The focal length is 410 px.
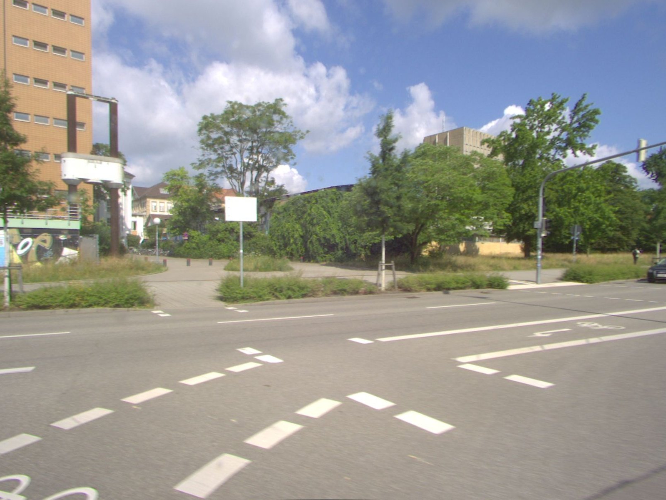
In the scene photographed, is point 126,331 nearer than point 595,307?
Yes

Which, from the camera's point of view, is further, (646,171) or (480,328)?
(646,171)

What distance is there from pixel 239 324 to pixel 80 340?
3.07 metres

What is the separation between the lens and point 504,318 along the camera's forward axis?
10.1 metres

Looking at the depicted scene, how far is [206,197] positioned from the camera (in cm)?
4828

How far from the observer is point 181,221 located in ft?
164

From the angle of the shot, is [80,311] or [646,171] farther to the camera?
[646,171]

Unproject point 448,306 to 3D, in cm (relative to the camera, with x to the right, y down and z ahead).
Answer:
(354, 167, 1256)

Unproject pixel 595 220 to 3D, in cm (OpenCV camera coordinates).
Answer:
(2056, -225, 3248)

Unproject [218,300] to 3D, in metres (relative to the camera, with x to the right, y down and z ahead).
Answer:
(-3.80, 1.61, 13.42)

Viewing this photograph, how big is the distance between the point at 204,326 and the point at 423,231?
27138mm

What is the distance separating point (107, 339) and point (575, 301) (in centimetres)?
1411

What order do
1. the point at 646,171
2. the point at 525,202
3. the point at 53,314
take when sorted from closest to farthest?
the point at 53,314
the point at 525,202
the point at 646,171

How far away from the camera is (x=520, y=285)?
19.9 metres

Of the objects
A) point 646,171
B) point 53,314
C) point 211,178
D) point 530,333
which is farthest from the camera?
point 646,171

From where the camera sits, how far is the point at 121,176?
1075 inches

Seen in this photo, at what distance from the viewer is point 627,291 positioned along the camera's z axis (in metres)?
17.9

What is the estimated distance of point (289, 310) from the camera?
11.7m

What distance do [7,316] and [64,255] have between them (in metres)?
11.3

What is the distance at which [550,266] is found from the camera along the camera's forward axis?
1237 inches

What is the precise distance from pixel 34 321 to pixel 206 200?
4069cm

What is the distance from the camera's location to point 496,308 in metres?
12.1

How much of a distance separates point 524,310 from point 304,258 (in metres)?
25.7
